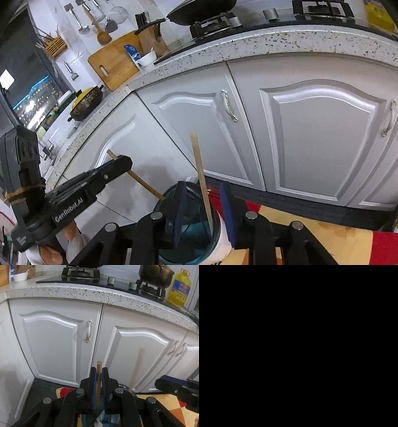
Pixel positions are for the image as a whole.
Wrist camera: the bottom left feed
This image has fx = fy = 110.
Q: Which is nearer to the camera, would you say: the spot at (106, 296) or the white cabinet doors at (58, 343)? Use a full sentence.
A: Of the spot at (106, 296) and the white cabinet doors at (58, 343), nearest the camera position is the spot at (106, 296).
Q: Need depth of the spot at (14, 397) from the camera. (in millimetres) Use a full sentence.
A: From the viewpoint of this photo, the spot at (14, 397) is 444 millimetres away.
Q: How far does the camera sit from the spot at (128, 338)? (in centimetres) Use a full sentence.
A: The estimated depth of the spot at (128, 338) from the camera is 44.6 centimetres.
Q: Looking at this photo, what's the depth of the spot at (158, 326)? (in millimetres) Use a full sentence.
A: The range from the camera to the spot at (158, 326) is 393 millimetres.
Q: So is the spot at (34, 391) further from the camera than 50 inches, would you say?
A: No
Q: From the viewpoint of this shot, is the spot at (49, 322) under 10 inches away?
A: No
